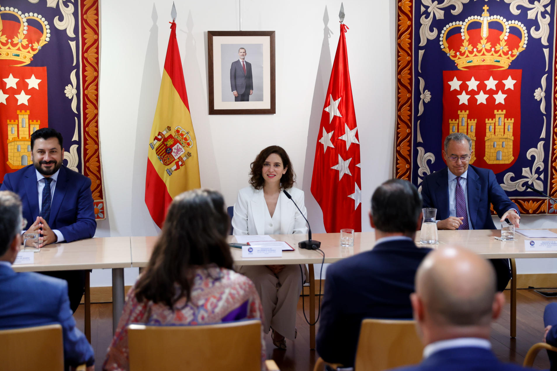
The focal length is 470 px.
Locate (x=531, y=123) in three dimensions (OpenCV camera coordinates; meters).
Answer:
(2.30, -0.57, 4.27)

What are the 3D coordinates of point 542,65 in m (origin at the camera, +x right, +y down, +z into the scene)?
(2.39, -1.09, 4.24)

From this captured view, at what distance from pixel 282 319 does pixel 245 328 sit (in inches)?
68.3

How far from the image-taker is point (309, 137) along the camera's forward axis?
425 centimetres

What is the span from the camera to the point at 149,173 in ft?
12.9

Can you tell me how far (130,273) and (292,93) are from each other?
216 cm

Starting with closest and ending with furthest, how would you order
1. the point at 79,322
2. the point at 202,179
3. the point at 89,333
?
the point at 89,333, the point at 79,322, the point at 202,179

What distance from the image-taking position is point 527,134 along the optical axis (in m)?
4.28

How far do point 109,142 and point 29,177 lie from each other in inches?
40.0

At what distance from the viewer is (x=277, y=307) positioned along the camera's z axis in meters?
3.02

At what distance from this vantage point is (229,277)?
142cm

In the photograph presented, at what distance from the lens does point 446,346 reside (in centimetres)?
82

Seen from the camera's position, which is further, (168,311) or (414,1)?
(414,1)

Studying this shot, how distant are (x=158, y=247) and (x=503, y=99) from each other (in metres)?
3.81

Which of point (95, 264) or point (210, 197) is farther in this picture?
point (95, 264)

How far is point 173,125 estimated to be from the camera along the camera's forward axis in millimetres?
3937

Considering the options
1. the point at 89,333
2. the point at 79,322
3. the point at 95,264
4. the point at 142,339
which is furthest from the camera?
the point at 79,322

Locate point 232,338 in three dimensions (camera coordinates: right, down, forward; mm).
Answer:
(-130, 430, 1314)

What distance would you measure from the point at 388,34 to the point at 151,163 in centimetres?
239

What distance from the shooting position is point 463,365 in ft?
2.56

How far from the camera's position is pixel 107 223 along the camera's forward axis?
4.13 metres

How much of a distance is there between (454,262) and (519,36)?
13.5ft

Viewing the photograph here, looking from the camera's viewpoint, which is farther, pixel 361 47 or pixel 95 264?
pixel 361 47
